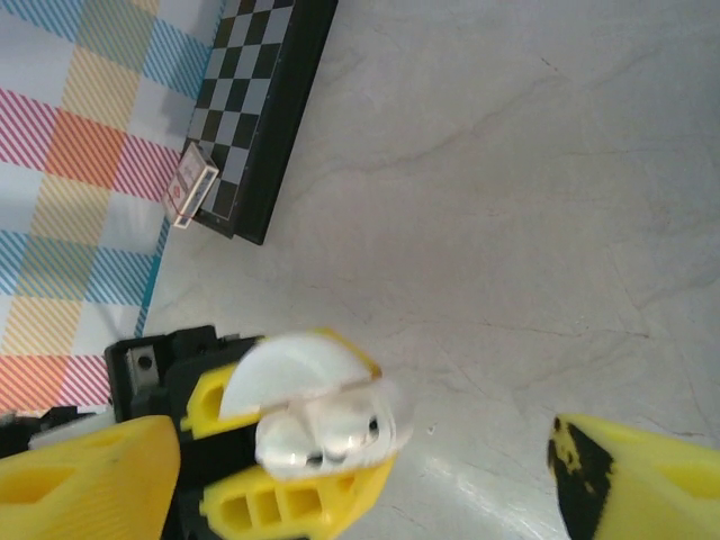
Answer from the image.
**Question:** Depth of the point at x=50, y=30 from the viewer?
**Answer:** Around 0.563 metres.

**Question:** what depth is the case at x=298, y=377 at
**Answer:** Around 0.116 metres.

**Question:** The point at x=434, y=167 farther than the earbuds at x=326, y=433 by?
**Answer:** Around 0.249 metres.

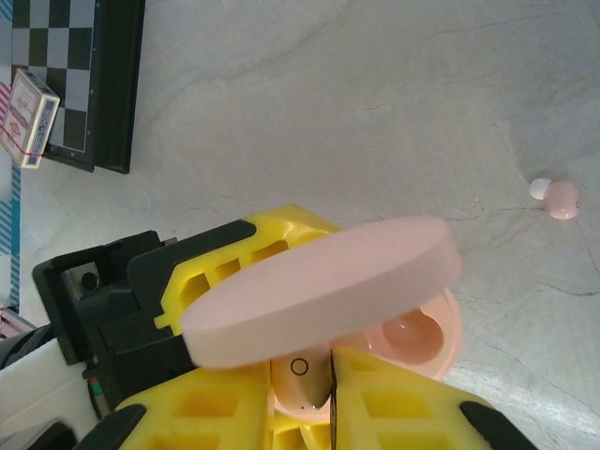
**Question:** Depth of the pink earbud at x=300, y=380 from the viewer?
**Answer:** Around 0.084 metres.

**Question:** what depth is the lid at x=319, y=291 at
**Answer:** Around 0.061 metres.

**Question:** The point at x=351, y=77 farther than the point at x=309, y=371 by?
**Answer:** Around 0.186 metres.

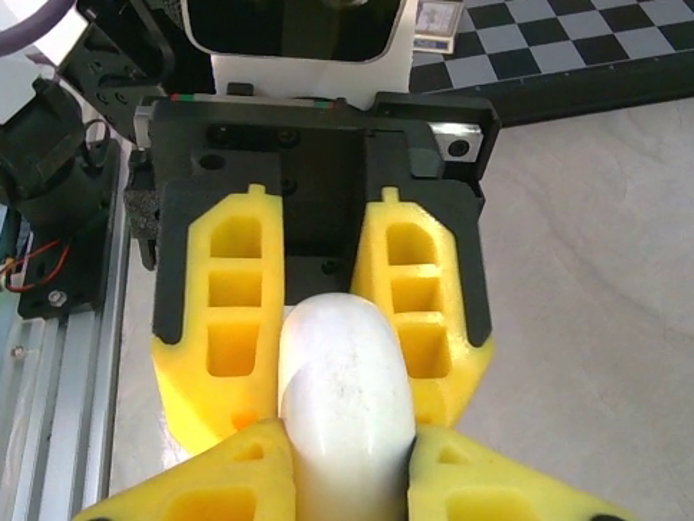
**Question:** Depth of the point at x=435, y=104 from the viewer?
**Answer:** Around 0.151 metres.

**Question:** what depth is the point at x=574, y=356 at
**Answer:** Around 0.390 metres.

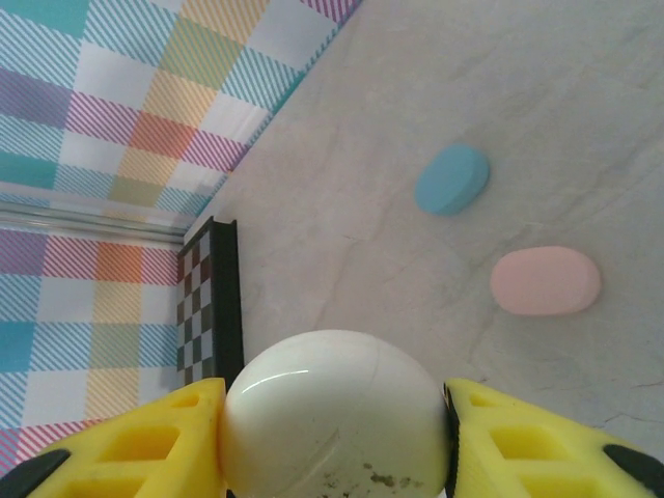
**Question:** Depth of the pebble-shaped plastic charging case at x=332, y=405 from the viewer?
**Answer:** Around 0.074 metres.

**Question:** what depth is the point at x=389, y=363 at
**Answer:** Around 0.078 metres.

